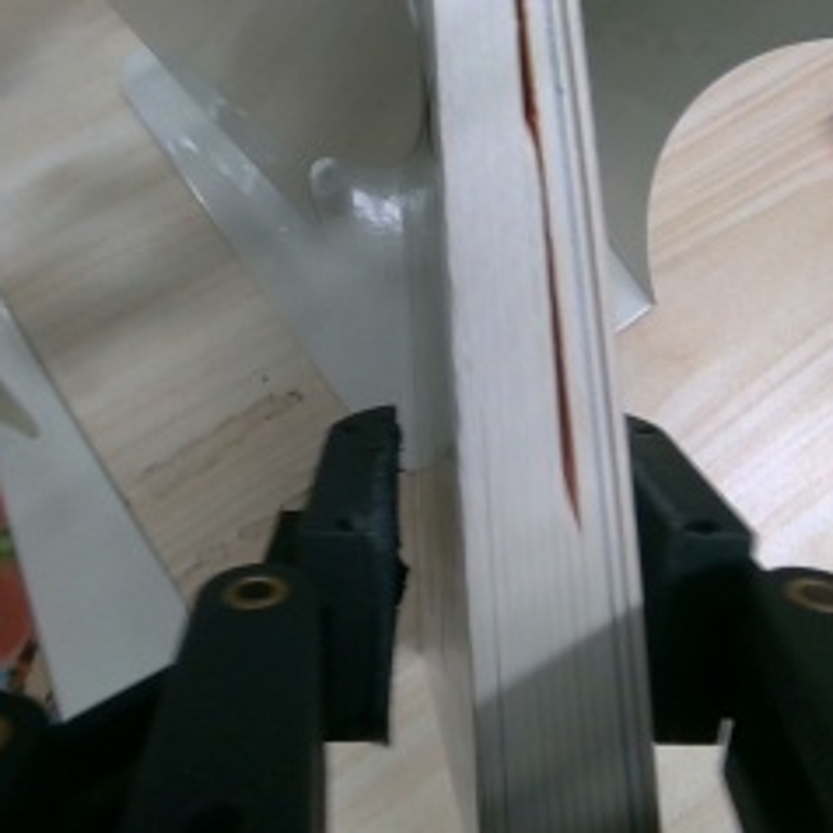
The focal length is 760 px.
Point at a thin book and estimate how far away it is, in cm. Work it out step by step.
Location: (530, 435)
Opposite edges: (458, 424), (622, 415)
Size in the image = sqrt((622 - 458)^2 + (424 - 415)^2) = 164 px
Actual size: about 1.7 cm
Depth = focal length * actual size / size in the image = 760 * 1.7 / 164 = 7.9 cm
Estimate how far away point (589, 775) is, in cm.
6.8
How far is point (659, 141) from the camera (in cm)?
16.4
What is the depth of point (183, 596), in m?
0.187
